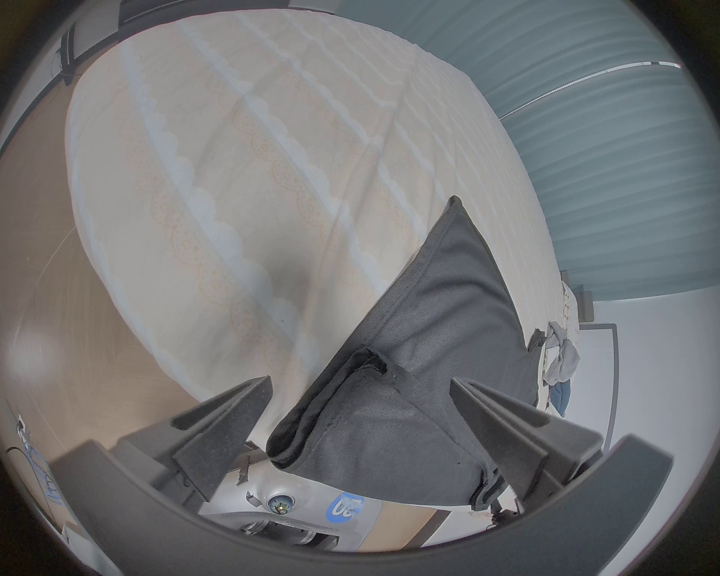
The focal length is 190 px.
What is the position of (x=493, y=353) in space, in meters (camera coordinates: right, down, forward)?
(0.197, 0.094, 0.241)

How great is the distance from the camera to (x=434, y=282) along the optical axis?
178 millimetres

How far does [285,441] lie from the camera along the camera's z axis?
3.99 inches

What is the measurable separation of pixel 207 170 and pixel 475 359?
1.020 ft

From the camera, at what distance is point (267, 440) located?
9.7 cm

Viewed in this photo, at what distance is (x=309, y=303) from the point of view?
0.121m

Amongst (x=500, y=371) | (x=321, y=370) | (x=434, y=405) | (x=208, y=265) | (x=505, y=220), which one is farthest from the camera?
(x=505, y=220)

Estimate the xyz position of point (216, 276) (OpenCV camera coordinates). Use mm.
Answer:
(-78, -7, 93)

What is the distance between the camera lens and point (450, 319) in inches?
7.36

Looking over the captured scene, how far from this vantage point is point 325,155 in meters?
0.136

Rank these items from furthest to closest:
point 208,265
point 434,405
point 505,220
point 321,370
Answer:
point 505,220 > point 434,405 > point 321,370 > point 208,265

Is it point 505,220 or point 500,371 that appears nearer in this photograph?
point 500,371

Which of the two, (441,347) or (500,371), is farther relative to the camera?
(500,371)

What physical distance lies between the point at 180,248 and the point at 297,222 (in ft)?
0.239

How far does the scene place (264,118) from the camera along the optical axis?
0.364 feet

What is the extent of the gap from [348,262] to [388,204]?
0.236ft

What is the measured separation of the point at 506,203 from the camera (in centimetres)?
36.1

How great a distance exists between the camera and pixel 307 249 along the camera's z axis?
0.406 ft

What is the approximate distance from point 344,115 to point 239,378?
0.768ft

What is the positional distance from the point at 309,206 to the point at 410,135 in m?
0.181

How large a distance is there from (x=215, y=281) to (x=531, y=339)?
601 millimetres

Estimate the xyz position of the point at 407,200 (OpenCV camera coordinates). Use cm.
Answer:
(4.9, -8.8, 18.1)

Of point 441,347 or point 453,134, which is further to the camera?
point 453,134
